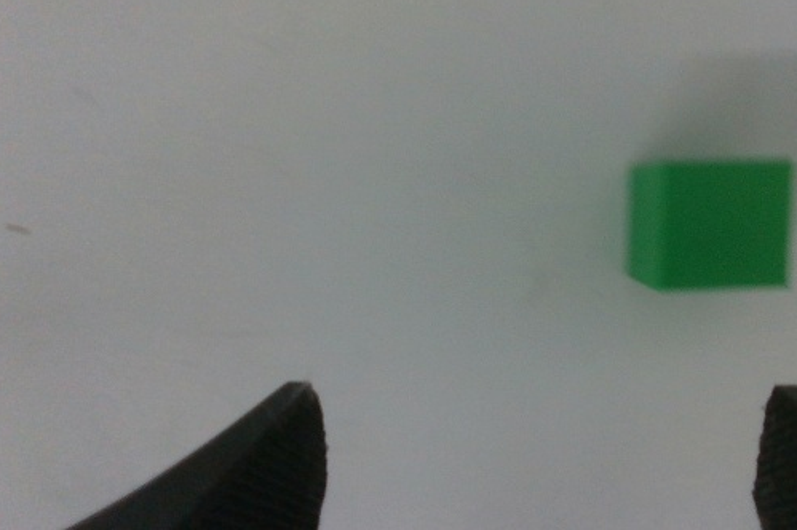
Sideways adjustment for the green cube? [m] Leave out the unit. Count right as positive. 0.070
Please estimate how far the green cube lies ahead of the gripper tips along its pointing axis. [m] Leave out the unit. 0.152
